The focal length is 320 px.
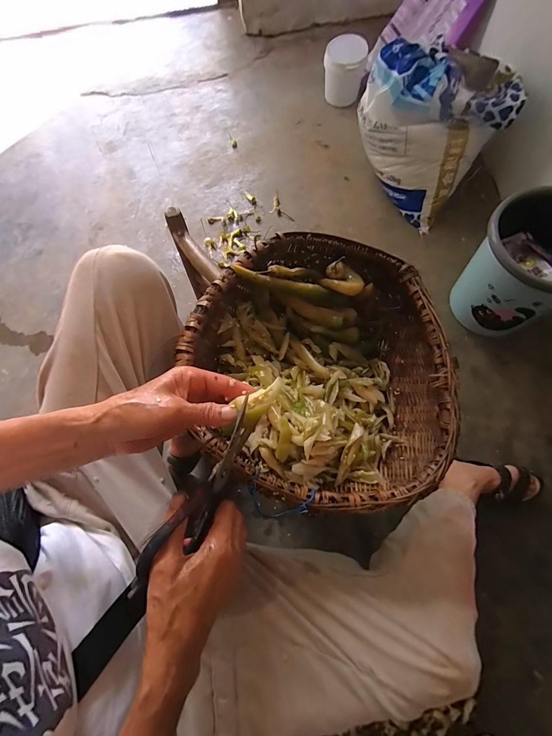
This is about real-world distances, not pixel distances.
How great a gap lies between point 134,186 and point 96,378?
3.234 feet

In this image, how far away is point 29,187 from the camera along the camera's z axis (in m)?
1.073

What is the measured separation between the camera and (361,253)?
1.561 ft

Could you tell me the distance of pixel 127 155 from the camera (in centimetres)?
110.4

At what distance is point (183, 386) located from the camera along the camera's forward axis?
0.305 m

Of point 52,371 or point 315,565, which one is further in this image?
point 315,565

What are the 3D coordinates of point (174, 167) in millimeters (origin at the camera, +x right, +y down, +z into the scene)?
(-342, -678, 1095)

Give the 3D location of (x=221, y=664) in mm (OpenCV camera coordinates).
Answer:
(-60, 329, 359)

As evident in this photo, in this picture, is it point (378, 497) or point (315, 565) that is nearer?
point (378, 497)

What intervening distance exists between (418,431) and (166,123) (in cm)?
131.5

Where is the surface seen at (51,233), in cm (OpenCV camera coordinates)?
(-70.2, -42.1, 101.3)

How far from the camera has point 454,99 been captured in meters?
0.793

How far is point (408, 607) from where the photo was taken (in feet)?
1.322

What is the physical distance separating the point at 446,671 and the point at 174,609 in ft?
1.063

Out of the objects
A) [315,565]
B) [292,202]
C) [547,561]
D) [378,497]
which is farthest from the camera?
[292,202]

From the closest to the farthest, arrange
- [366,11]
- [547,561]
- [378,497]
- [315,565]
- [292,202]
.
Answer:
[378,497]
[315,565]
[547,561]
[292,202]
[366,11]

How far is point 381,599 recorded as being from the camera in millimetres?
406

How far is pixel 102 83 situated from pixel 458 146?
124.1cm

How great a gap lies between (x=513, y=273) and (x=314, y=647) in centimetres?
76.5

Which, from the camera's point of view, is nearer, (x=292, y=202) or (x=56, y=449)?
(x=56, y=449)

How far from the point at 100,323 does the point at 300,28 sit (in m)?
1.555

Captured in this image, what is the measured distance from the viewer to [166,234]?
1035mm

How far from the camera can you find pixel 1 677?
0.673 ft
